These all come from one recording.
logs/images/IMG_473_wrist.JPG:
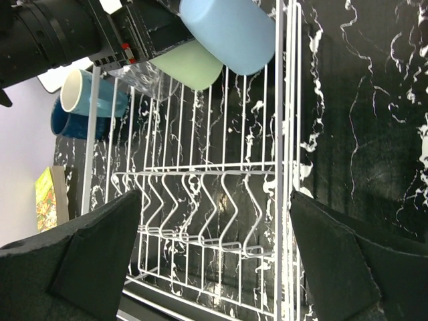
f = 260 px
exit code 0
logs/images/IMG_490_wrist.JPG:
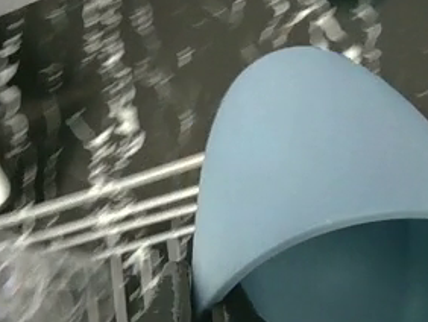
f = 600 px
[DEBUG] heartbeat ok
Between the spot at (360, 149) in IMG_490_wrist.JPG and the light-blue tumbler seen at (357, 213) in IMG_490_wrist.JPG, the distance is 0.9 inches.
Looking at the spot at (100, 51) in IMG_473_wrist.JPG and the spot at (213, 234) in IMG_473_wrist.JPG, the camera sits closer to the spot at (100, 51) in IMG_473_wrist.JPG.
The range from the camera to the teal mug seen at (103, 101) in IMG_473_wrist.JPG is 19.2 inches.
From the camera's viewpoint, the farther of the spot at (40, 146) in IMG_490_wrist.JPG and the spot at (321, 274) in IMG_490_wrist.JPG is the spot at (40, 146) in IMG_490_wrist.JPG.
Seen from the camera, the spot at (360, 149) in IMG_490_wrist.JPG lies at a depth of 4.9 inches.
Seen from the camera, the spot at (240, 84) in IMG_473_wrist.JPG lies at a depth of 14.8 inches.
